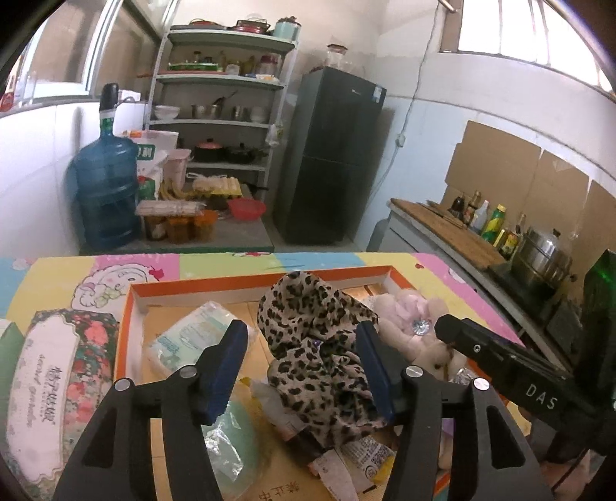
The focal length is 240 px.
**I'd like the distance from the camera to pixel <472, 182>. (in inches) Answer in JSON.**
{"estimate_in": 43.7}

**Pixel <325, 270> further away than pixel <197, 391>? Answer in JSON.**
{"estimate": true}

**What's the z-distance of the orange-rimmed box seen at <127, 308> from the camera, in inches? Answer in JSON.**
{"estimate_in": 5.9}

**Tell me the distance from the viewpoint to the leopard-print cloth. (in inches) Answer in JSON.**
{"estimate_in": 5.5}

